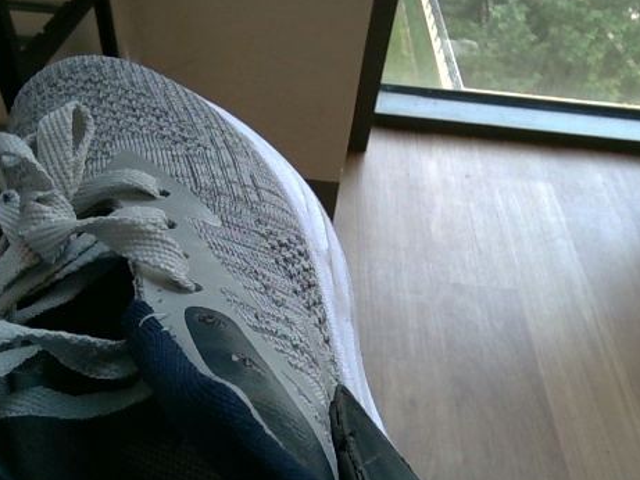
Give an estimate of the distance between pixel (603, 371) and pixel (394, 454). Measure in centimetres. No need to be exact. Leave out the unit. Answer: 74
Pixel (453, 156) — depth? Measure in centimetres. No need to be exact. Leave out the unit. Answer: 105
Guess how far pixel (603, 371) is from the lens. Measure in centimetres. No need to be exact. Leave out the unit. Answer: 72
Depth of pixel (267, 175) from the viewer? Measure in centimetres. No need to be exact. Leave out the unit. Answer: 14
